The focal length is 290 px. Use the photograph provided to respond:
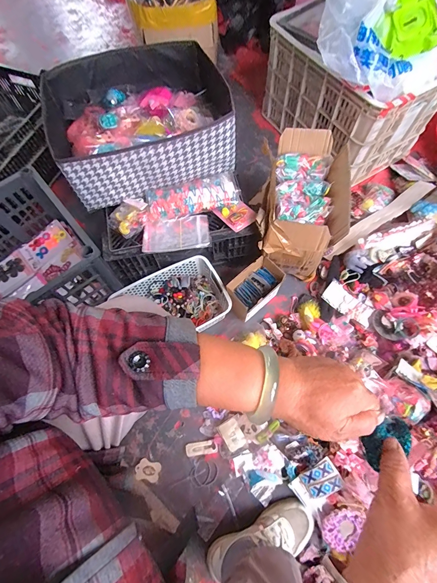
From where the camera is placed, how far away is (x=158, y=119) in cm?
77.3

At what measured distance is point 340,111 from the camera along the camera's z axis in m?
0.846

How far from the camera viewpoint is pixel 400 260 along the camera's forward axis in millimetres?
810

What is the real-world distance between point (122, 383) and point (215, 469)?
55.8cm

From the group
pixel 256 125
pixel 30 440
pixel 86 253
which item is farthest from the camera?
pixel 256 125

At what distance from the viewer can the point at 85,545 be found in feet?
0.683

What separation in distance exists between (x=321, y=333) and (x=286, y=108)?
0.804m

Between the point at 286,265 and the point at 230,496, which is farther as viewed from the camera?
the point at 286,265

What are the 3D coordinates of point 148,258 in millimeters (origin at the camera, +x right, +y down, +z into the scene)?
(-189, -89, 778)

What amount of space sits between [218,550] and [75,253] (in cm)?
80.8

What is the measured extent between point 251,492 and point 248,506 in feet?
0.123

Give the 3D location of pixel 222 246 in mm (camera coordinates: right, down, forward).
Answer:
(11, -125, 807)

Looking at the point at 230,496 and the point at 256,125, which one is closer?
the point at 230,496

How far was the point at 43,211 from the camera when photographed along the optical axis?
83.7cm

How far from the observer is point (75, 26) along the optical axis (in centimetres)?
140.2

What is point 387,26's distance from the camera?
677mm

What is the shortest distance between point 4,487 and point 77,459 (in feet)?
0.231

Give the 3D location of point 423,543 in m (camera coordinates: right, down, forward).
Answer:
(0.140, 0.173, 0.198)

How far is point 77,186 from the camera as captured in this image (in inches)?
26.66

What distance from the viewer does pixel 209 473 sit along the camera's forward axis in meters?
0.694

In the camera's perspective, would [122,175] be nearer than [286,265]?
Yes

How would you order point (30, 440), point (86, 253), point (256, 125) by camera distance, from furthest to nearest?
point (256, 125)
point (86, 253)
point (30, 440)

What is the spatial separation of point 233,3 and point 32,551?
4.931 ft
